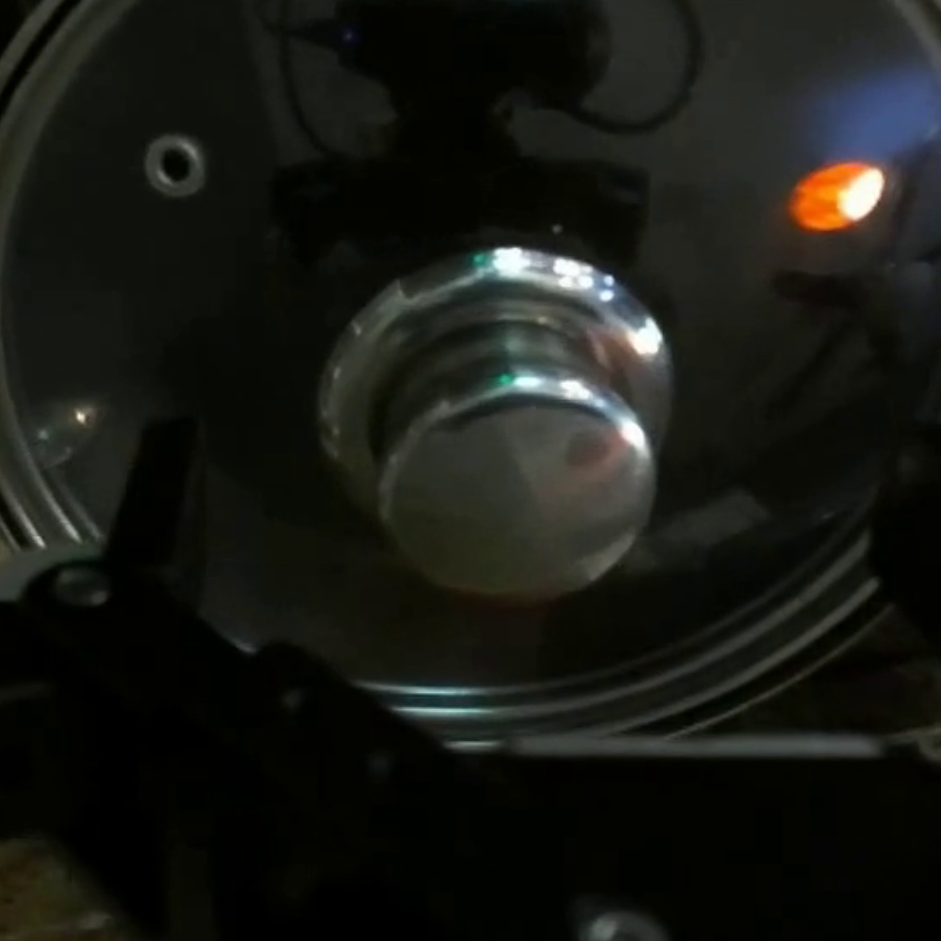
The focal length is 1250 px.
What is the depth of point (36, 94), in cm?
20.5
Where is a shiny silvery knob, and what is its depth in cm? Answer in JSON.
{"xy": [499, 368], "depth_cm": 19.3}
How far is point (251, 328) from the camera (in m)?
0.230
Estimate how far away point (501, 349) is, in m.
0.197
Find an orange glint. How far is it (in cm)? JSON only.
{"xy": [841, 192], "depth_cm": 21.7}
